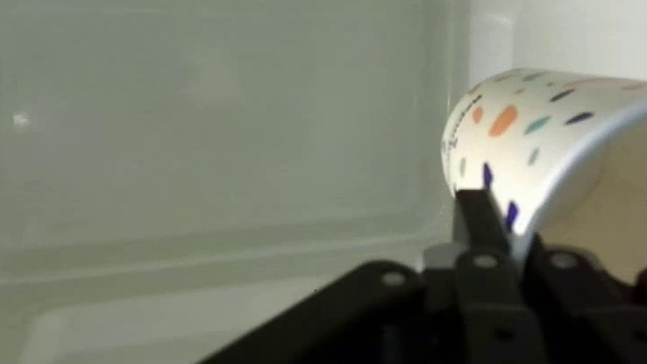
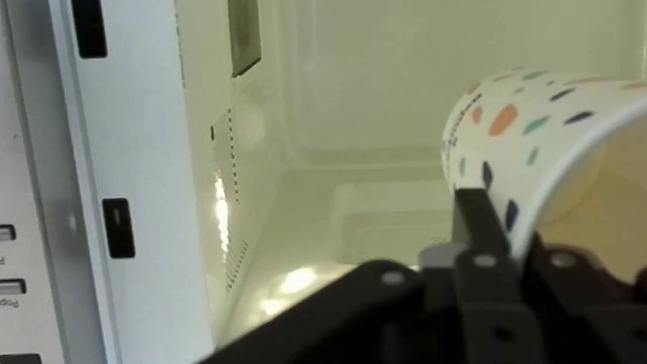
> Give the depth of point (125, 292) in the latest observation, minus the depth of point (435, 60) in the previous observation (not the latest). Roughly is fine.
-165 mm
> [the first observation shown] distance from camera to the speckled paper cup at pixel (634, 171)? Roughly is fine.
214 mm
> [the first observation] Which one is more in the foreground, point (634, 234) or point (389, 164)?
Point (634, 234)
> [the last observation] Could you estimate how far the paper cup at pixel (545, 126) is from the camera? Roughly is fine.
154 mm
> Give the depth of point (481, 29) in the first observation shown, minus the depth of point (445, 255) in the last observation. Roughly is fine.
287 mm
